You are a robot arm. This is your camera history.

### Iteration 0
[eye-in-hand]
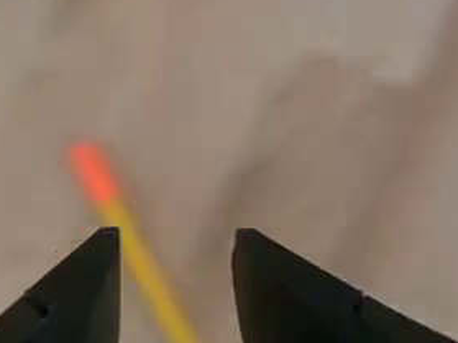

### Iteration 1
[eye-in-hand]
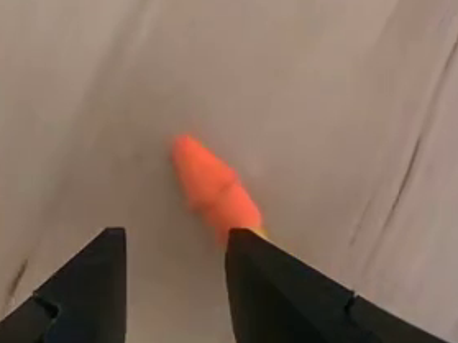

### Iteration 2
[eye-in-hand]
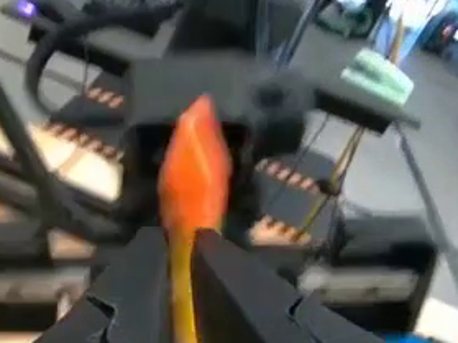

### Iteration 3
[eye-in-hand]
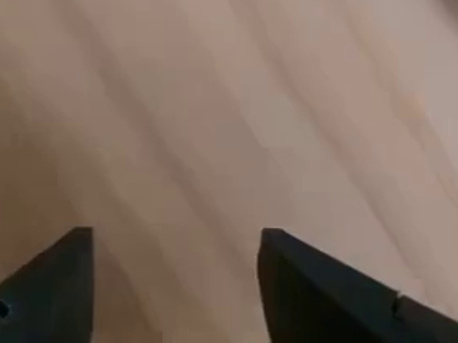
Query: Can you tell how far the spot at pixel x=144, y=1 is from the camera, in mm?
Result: The spot at pixel x=144, y=1 sits about 125 millimeters away.
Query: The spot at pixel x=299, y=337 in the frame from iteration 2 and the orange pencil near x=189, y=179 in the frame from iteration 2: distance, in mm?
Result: It comes to 83 millimeters.
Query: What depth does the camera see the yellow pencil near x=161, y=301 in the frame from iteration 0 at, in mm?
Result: About 198 millimeters.
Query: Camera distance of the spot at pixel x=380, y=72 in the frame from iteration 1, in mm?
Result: About 122 millimeters.
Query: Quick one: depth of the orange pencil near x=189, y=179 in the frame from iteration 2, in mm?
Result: The orange pencil near x=189, y=179 in the frame from iteration 2 sits about 147 millimeters away.
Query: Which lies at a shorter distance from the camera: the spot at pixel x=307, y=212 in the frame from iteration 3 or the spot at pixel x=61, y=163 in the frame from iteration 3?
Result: Going with the spot at pixel x=61, y=163 in the frame from iteration 3.
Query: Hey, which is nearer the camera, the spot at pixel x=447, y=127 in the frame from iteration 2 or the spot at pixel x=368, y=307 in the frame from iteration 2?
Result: The closer one is the spot at pixel x=368, y=307 in the frame from iteration 2.
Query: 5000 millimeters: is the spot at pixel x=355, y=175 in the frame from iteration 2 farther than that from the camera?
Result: no
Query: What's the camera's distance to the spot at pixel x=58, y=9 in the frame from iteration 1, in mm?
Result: It's 108 millimeters away.
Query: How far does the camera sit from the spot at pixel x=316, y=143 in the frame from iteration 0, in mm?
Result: Looks like 203 millimeters.
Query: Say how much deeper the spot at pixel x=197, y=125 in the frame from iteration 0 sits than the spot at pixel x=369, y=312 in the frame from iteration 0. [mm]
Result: My estimate is 124 millimeters.
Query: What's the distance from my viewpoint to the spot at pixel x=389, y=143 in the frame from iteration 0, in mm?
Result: It's 205 millimeters away.
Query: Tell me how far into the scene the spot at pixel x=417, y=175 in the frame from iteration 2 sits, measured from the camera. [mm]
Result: The spot at pixel x=417, y=175 in the frame from iteration 2 sits about 3596 millimeters away.
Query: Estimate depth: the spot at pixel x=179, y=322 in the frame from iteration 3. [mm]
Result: It's about 126 millimeters away.
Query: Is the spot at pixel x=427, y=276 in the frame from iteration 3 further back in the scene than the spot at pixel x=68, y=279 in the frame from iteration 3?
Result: yes
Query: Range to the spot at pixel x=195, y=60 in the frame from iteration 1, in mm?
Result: Depth: 114 millimeters.
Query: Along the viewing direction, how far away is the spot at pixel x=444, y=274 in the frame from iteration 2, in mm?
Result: The spot at pixel x=444, y=274 in the frame from iteration 2 sits about 2720 millimeters away.
